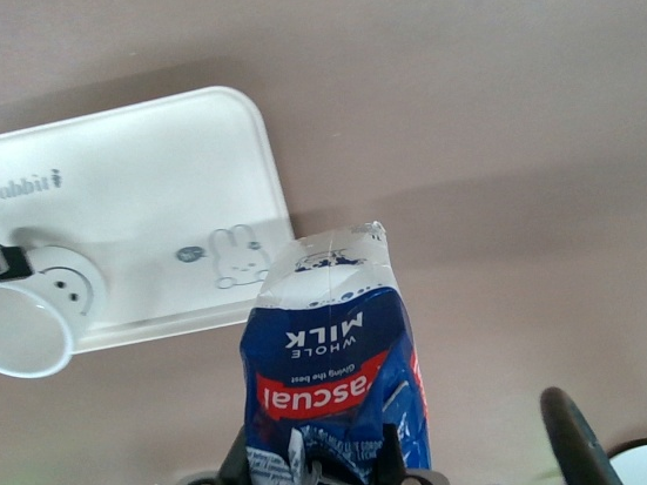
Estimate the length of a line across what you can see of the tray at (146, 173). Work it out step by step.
Real span ≈ 22.6 cm
Edge pixels: (104, 112), (156, 337)
Apparent span = √((156 − 104)² + (337 − 112)²) = 231 px
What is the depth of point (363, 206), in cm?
43.0
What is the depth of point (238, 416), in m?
0.550
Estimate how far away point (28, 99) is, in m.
0.375
